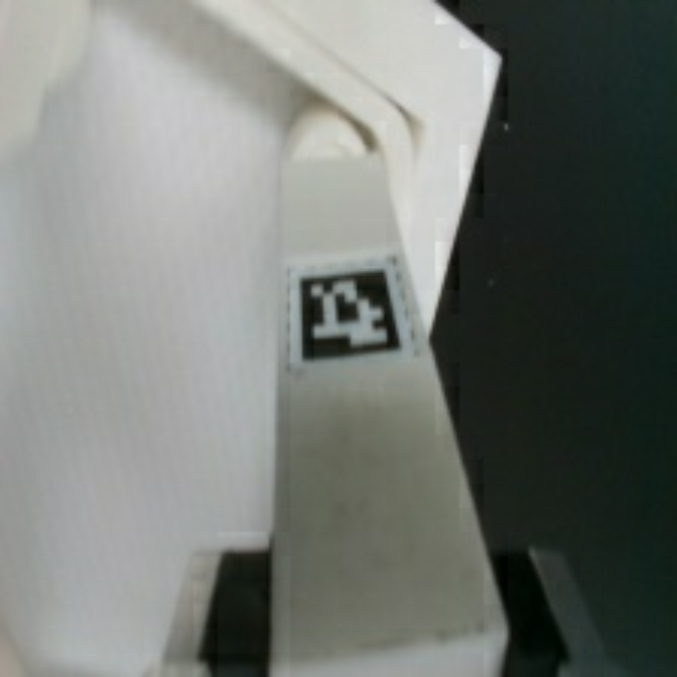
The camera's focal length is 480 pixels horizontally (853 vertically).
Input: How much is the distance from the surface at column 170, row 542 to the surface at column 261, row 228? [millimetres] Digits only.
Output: 91
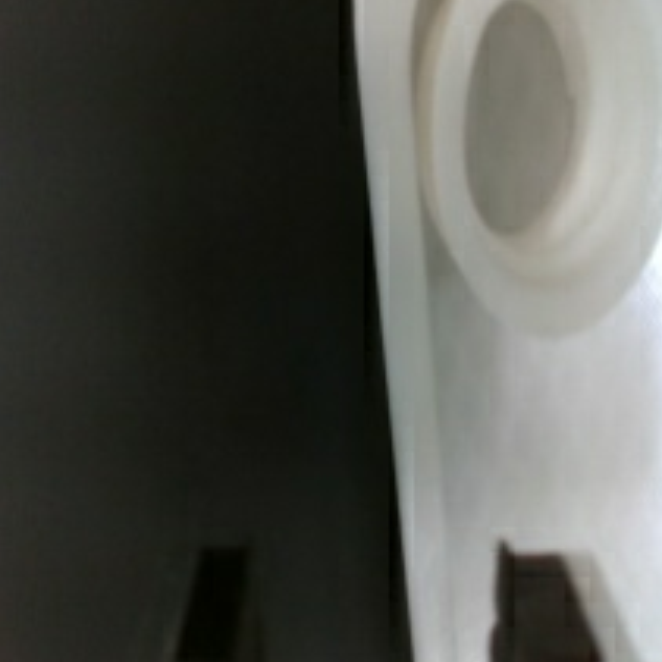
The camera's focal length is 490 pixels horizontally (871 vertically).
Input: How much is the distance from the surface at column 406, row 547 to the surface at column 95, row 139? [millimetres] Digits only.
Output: 84
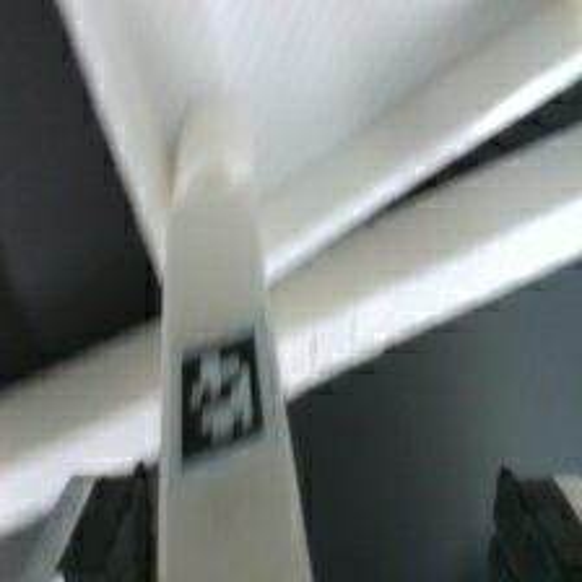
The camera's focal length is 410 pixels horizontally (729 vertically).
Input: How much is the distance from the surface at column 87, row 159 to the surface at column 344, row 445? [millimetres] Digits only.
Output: 181
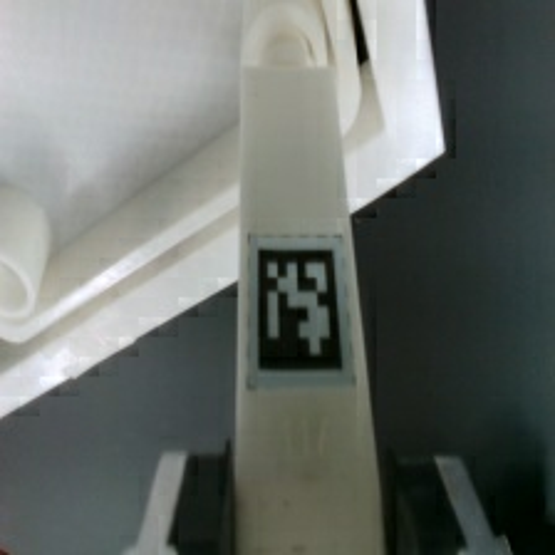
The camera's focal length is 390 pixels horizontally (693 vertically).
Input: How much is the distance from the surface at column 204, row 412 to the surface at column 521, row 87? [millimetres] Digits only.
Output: 247
